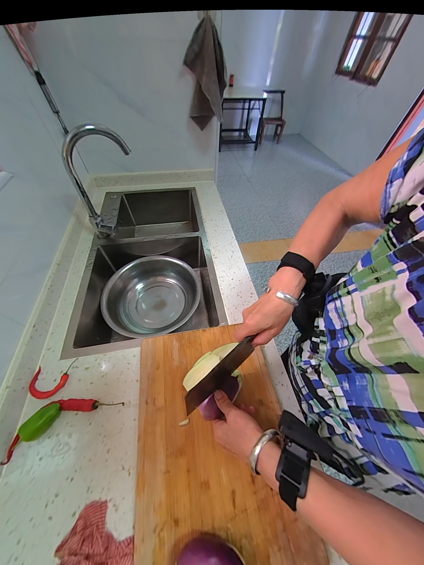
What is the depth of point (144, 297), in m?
0.66
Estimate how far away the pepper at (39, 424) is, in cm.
36.4
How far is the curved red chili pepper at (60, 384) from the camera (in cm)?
41.7
